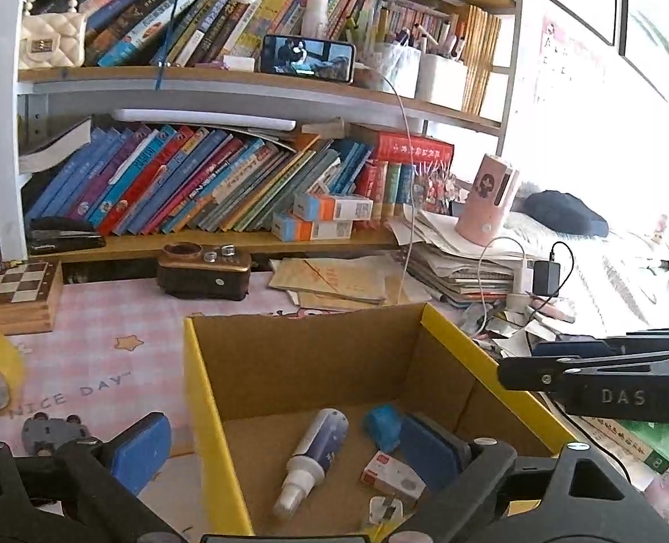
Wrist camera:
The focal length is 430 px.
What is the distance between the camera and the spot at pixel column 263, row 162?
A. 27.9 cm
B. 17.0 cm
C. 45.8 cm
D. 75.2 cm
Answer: D. 75.2 cm
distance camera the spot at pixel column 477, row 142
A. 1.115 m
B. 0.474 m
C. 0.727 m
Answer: A. 1.115 m
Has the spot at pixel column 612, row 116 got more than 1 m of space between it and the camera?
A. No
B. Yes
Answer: B. Yes
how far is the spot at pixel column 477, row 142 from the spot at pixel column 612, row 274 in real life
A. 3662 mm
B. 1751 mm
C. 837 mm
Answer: C. 837 mm
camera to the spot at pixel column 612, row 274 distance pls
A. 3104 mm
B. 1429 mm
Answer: B. 1429 mm
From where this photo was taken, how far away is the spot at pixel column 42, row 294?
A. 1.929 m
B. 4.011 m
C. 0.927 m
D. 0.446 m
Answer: D. 0.446 m
